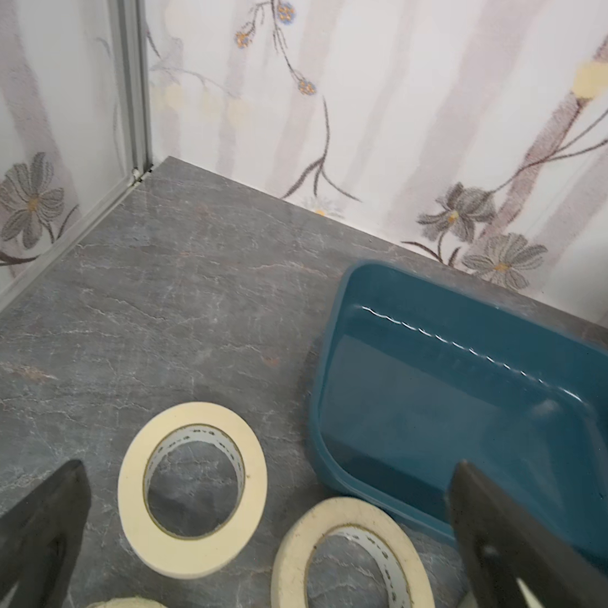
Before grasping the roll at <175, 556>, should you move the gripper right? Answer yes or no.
No
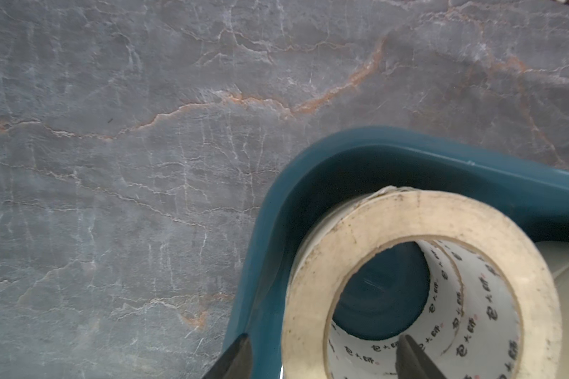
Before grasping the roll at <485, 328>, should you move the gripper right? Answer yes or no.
Yes
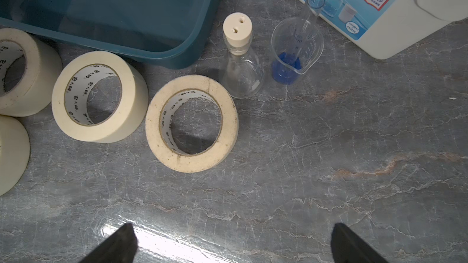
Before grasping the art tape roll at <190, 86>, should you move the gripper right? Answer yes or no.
No
